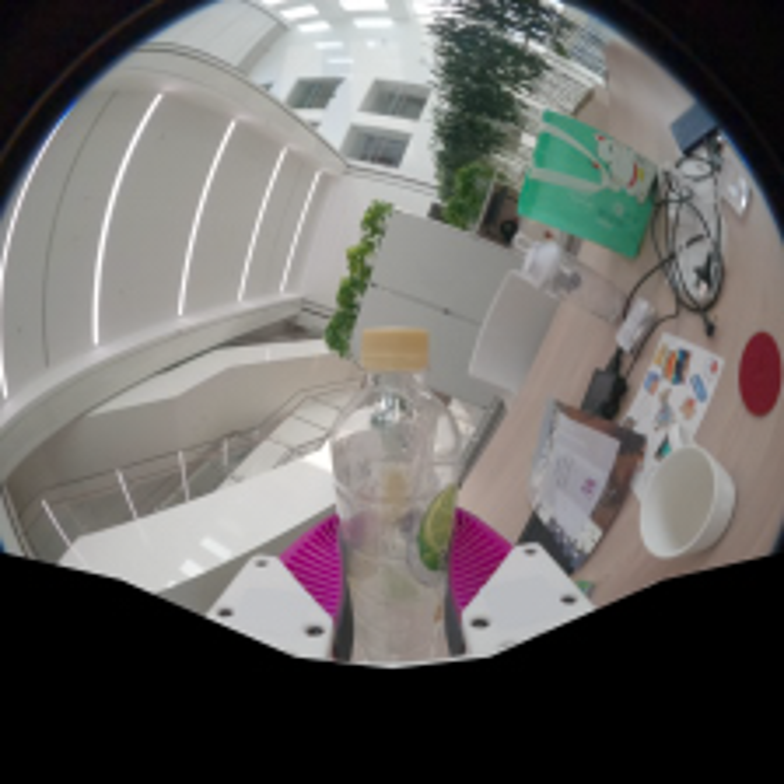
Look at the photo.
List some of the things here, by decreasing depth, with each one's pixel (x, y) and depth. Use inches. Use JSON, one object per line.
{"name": "green plant", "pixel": [358, 271], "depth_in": 115.0}
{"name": "green plant", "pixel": [467, 197], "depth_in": 92.8}
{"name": "white chair", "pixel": [516, 323], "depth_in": 34.7}
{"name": "clear plastic bottle", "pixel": [551, 267], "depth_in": 15.9}
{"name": "black power adapter", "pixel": [603, 393], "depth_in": 15.5}

